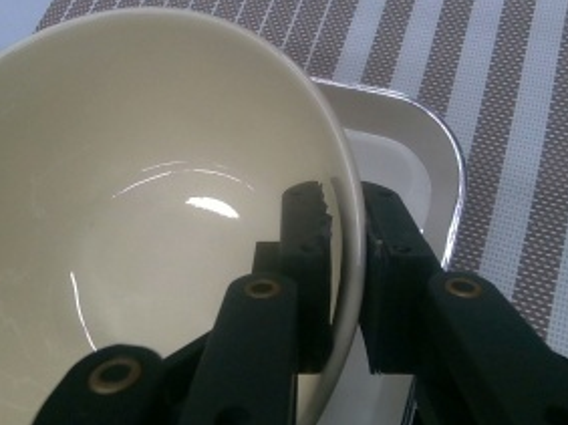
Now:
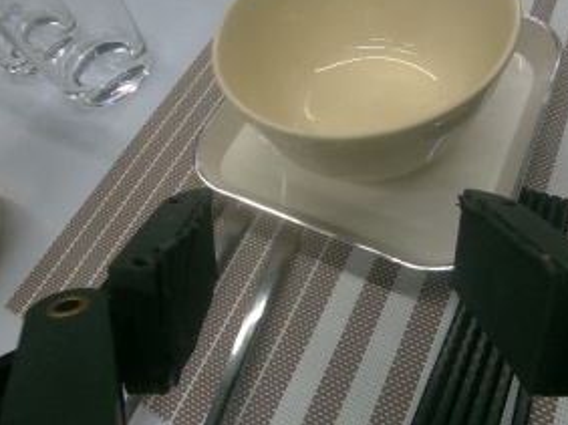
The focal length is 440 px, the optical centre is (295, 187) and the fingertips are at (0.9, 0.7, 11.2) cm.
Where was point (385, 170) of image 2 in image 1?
out of view
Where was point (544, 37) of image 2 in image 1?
[428, 121]
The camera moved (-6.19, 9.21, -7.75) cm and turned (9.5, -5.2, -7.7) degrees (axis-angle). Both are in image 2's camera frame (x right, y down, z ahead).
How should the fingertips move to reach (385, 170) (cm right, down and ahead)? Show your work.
In image 1: out of view, so can't triangulate
Estimated depth ≈ 17.5 cm
Right of the camera = (x - centre x) × depth / focal length = (385 - 295) × 17.5 / 440 = 3.6 cm
Down from the camera = (y - centre y) × depth / focal length = (170 - 187) × 17.5 / 440 = -0.7 cm
From the fingertips = (right, down, depth) - fingertips = (3.6, -0.7, 17.5) - (0.9, 0.7, 11.2) = (2.7, -1.4, 6.3) cm
Is that point where the fingertips would close? no
